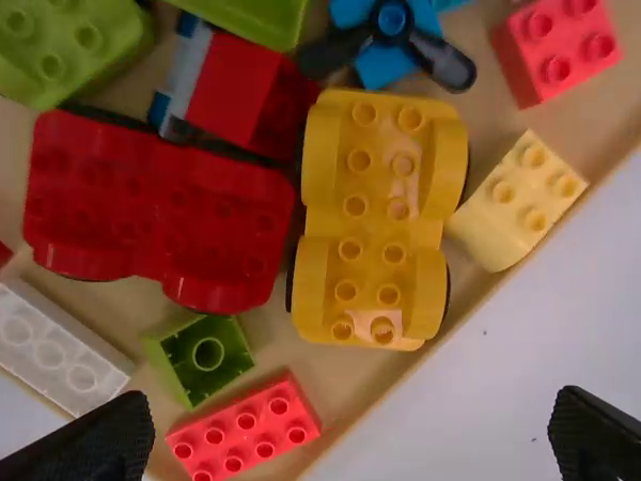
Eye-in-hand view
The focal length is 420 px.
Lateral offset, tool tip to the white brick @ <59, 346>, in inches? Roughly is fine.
left: 5 inches
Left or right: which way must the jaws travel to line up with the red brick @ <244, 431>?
left
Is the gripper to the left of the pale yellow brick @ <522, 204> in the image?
yes
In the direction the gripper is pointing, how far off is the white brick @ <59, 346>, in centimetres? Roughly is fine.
~7 centimetres
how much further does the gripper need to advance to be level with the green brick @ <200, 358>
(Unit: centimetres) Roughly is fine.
~7 centimetres
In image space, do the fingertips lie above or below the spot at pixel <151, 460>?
above
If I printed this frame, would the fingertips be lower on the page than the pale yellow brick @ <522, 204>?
yes
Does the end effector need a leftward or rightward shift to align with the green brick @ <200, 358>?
left
